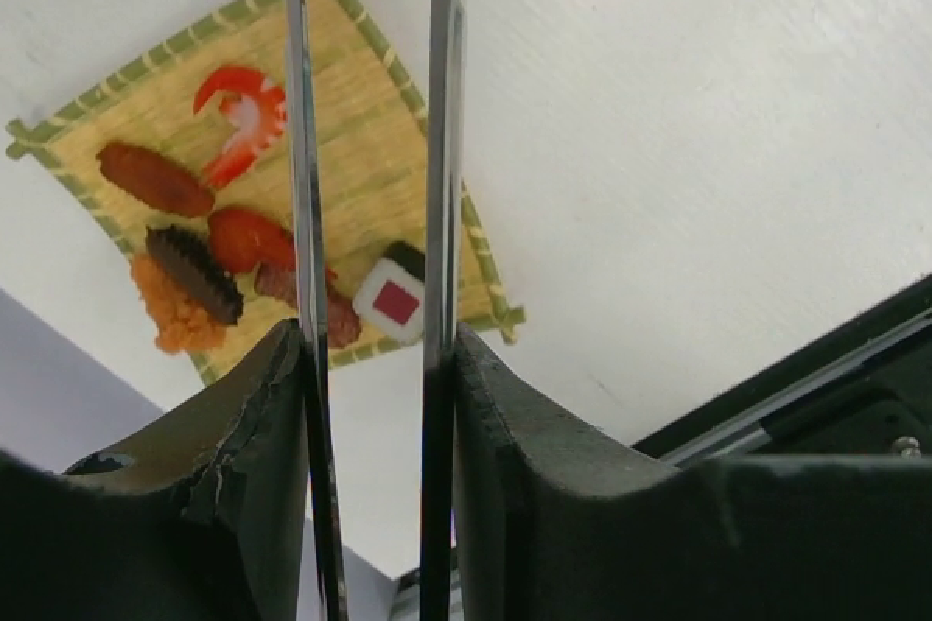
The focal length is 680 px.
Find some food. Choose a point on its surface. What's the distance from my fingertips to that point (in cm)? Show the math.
Where the fingertips would meet: at (378, 338), depth ~ 14.9 cm
Food: at (137, 168), depth ~ 36.5 cm
Forward = object depth - fingertip depth = 36.5 - 14.9 = 21.6 cm
Right of the fingertips ~ -13.3 cm
Down from the fingertips ~ -6.5 cm
Total distance = sqrt(forward**2 + right**2 + down**2) = sqrt(21.6**2 + (-13.3)**2 + (-6.5)**2) = 26.2 cm
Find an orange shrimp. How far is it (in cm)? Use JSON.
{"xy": [252, 106], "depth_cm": 33.9}
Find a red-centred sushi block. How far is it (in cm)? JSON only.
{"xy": [389, 298], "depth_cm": 35.9}
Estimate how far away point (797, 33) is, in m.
0.29
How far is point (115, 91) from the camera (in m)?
0.36
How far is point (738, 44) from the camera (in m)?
0.30
